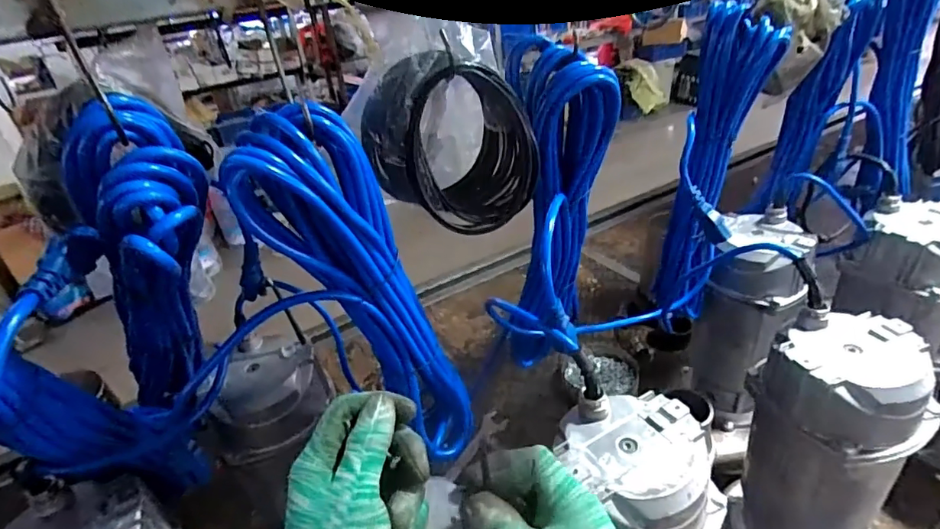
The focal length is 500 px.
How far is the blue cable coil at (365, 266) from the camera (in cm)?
41.1
